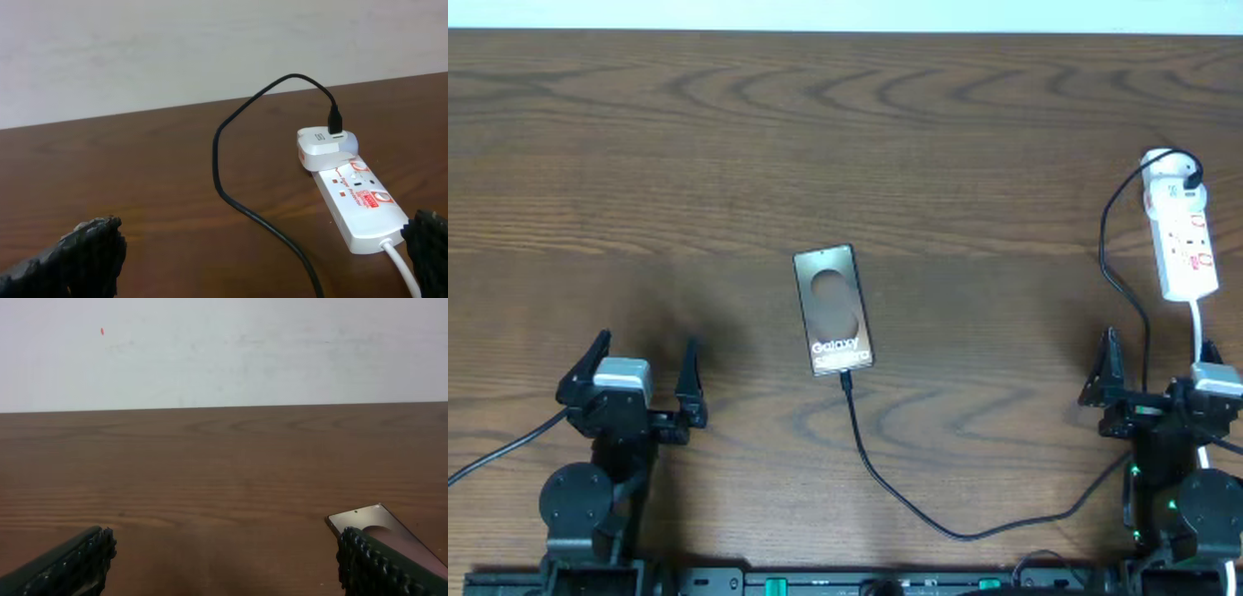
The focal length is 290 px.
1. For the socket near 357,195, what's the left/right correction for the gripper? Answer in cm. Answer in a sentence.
The arm's lateral step to align the jaws with the socket near 357,195 is 10.6 cm right.
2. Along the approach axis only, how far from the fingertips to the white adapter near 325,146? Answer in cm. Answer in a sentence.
The along-axis distance from the fingertips to the white adapter near 325,146 works out to 22.9 cm.
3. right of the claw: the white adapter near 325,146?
Yes.
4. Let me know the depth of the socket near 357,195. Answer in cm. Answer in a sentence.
By my estimate, the socket near 357,195 is 30.4 cm from the camera.
